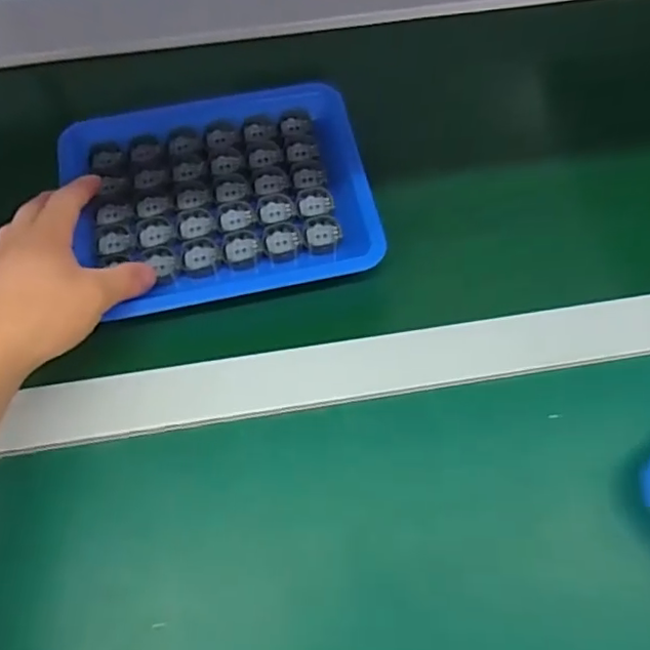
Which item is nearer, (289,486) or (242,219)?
(289,486)

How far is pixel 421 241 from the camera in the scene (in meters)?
0.461

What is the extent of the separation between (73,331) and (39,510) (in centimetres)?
10.7

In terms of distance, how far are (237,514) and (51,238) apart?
0.203 metres

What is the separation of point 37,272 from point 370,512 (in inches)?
9.78

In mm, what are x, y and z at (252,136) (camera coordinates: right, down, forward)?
(-56, -147, 478)

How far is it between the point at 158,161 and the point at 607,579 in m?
0.410

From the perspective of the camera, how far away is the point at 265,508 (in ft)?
1.273

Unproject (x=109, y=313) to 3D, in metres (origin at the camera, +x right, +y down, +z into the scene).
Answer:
(-0.133, -0.007, 0.378)

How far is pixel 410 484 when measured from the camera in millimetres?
394

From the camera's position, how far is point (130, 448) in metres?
0.375

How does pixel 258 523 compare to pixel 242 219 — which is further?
pixel 242 219

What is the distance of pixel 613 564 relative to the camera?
1.152 ft

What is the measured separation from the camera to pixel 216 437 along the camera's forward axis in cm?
38.9

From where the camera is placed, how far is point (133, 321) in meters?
0.391

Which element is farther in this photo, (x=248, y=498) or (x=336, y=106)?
(x=336, y=106)

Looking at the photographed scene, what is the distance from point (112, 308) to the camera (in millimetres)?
380

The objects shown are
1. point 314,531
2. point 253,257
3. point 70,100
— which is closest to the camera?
point 314,531

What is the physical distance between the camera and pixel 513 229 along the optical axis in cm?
47.2

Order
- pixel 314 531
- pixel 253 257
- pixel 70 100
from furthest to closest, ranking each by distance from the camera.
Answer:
pixel 70 100 → pixel 253 257 → pixel 314 531

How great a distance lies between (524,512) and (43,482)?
0.951ft

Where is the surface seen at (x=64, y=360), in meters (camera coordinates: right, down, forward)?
(-0.156, 0.021, 0.366)

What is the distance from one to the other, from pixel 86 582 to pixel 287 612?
0.389 ft
